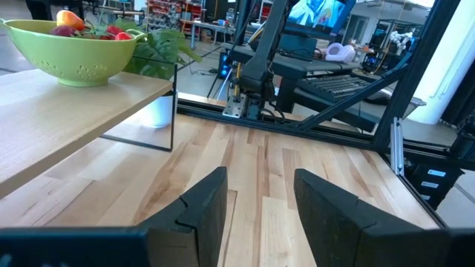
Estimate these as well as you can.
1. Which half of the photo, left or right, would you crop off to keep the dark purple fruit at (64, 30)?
right
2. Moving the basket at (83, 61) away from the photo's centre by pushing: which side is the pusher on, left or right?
right
